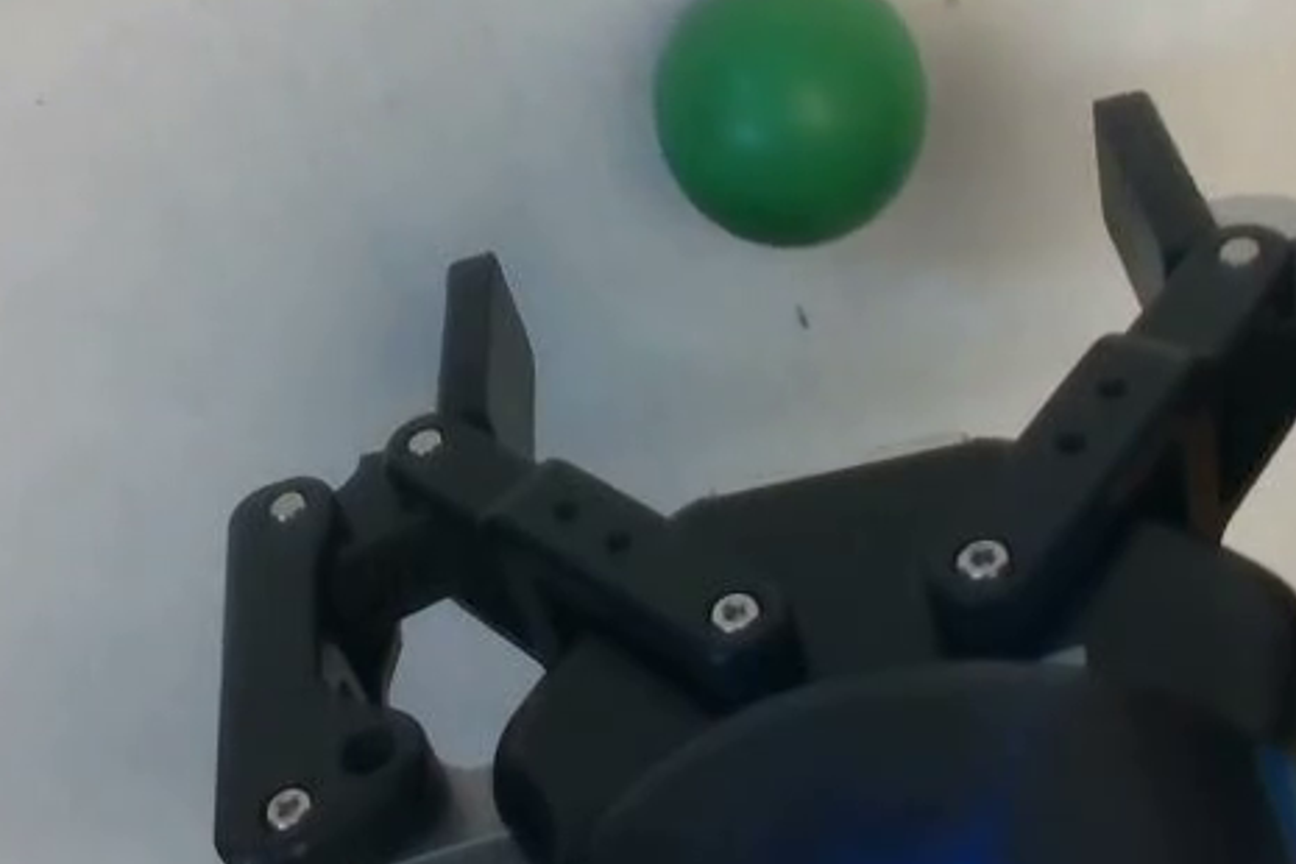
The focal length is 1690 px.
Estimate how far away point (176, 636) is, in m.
0.395
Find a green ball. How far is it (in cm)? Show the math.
Pixel: (792, 79)
Endpoints: (656, 101), (926, 101)
Span in pixels = 926 - 656 = 270 px
True span ≈ 4.1 cm
Distance from the camera = focal length × true span / span in pixels = 1690 × 4.1 / 270 = 25.7 cm
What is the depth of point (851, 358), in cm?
32.7
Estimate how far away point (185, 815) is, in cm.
44.1
